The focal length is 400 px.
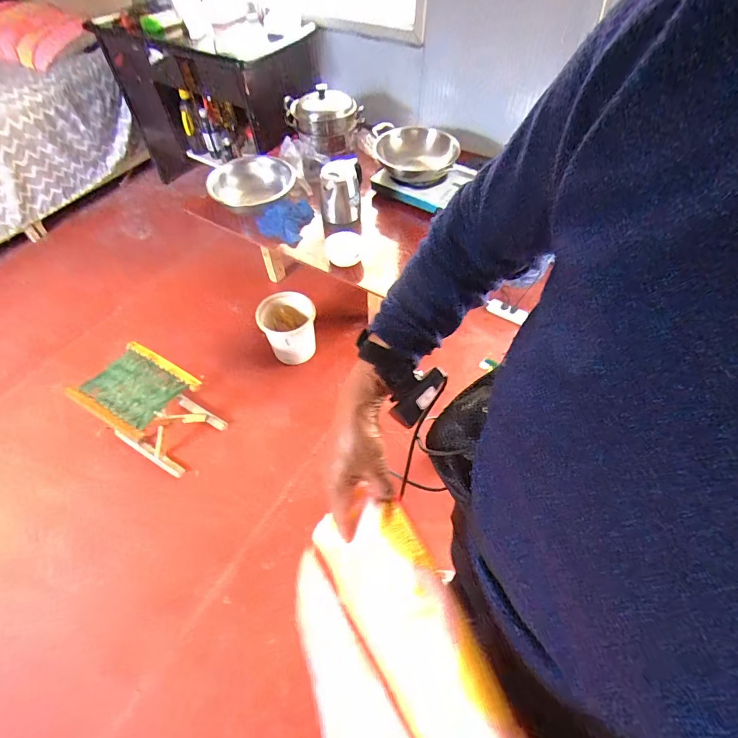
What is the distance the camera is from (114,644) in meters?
1.023

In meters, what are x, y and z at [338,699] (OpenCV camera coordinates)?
(-0.033, 0.355, 0.425)

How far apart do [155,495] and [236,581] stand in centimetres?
39.0

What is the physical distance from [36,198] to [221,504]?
1.627 m

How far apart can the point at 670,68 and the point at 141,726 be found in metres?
1.430

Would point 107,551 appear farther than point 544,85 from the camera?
No

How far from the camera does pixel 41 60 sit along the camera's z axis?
163.7cm

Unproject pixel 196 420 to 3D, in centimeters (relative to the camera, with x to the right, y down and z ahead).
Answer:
(-58.1, 17.5, 133.7)

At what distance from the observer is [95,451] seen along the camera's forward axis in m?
1.315

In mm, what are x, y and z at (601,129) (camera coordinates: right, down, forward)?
(143, -147, 243)

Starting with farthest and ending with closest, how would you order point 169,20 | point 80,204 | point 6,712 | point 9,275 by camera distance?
point 80,204 > point 9,275 > point 169,20 > point 6,712

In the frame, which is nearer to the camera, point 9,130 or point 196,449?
point 196,449

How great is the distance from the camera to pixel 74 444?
1.324m

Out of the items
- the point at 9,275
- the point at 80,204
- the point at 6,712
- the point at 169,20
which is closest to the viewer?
the point at 6,712

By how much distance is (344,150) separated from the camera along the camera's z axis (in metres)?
1.556

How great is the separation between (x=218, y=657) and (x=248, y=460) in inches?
21.07

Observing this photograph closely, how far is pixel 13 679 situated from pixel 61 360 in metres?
0.920

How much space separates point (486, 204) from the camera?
307mm

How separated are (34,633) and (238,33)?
2.157 meters

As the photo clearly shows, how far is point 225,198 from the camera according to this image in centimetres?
143.8

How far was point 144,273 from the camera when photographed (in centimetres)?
176.8

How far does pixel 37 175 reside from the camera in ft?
5.655

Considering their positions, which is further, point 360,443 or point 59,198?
point 59,198
